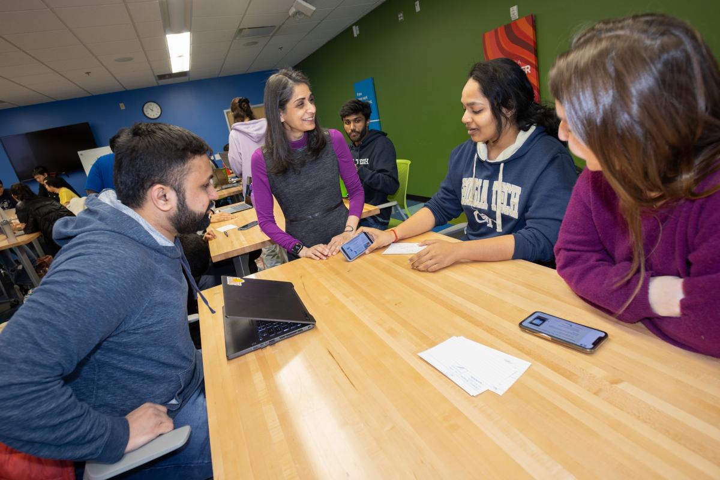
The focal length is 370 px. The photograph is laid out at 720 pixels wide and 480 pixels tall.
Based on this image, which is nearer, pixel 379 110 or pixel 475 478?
pixel 475 478

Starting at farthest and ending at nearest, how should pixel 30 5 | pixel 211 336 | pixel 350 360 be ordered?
pixel 30 5
pixel 211 336
pixel 350 360

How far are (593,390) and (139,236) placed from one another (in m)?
1.10

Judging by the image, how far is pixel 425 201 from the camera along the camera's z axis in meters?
6.12

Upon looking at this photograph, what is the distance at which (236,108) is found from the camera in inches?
140

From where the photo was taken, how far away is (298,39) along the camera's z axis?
6.82 metres

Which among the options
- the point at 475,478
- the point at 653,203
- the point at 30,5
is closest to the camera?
the point at 475,478

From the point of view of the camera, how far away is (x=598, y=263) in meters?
0.94

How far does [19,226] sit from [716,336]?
6684mm

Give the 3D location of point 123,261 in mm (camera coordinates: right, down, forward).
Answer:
(-543, 49, 855)

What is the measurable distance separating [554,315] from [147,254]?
1.07m

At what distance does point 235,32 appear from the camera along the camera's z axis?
5.65 meters

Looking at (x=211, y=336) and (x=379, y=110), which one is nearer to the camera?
(x=211, y=336)

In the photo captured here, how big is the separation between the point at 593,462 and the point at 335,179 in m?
1.69

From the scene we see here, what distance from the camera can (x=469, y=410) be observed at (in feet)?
2.32

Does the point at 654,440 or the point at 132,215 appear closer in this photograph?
the point at 654,440

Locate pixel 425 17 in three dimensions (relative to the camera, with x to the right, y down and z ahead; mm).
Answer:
(844, -2881, 4832)

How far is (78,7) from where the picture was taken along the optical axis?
3715 millimetres

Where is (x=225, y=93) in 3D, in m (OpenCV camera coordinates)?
(-3.33, -3.63, 9.26)

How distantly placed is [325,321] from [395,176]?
197 centimetres

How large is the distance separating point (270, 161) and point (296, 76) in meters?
0.44

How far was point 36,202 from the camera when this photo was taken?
173 inches

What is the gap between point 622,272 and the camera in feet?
2.81
